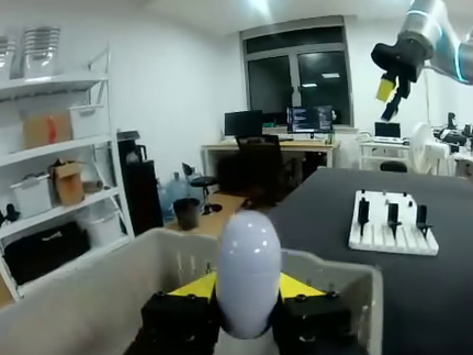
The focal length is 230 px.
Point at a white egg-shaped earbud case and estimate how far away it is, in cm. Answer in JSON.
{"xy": [246, 267], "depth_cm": 8.0}
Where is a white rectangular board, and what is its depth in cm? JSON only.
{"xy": [391, 241], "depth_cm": 30.6}
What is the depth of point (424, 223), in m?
0.302
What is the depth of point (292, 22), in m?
2.783
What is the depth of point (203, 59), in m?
2.856
